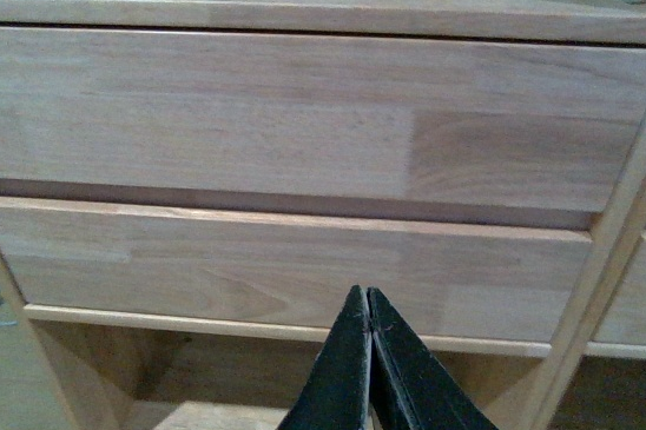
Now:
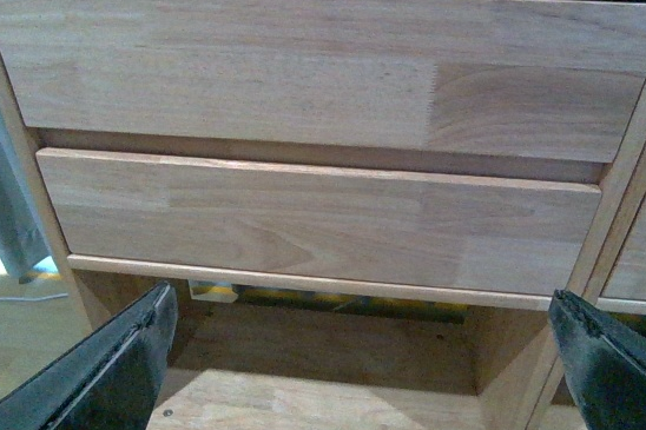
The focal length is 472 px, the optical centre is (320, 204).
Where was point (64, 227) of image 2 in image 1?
[17, 278]
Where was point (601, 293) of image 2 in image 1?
[591, 338]
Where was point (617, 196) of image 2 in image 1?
[608, 244]
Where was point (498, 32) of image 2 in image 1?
[480, 79]
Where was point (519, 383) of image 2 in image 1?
[507, 420]
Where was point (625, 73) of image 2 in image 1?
[618, 121]
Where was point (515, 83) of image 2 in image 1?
[500, 131]
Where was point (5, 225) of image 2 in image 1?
out of view
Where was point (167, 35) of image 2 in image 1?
[116, 82]
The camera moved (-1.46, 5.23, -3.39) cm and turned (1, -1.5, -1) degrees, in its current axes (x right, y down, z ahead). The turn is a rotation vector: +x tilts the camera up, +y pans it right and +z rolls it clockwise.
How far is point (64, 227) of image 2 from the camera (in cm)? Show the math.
In image 1: (17, 278)
Lens distortion: small
With the camera's turn undone = (17, 278) rotated by (-1, 1.5, 1) degrees = (32, 280)
Disparity in y = 280 − 227 = 53 px
Pixels from centre = 280 − 204 = 76 px
Depth = (focal length × move down − pixels from centre × move ahead) ÷ disparity = (472 × 5.23 − 76 × (-3.39)) ÷ 53 = (2468.56 − (-257.64)) ÷ 53 = 2726.2 ÷ 53 = 51.4 cm
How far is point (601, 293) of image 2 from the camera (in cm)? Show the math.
In image 1: (591, 338)
Lens distortion: small
With the camera's turn undone = (591, 338) rotated by (-1, 1.5, 1) degrees = (607, 354)
Disparity in y = 354 − 293 = 61 px
Pixels from centre = 354 − 204 = 150 px
Depth = (focal length × move down − pixels from centre × move ahead) ÷ disparity = (472 × 5.23 − 150 × (-3.39)) ÷ 61 = (2468.56 − (-508.5)) ÷ 61 = 2977.06 ÷ 61 = 48.8 cm
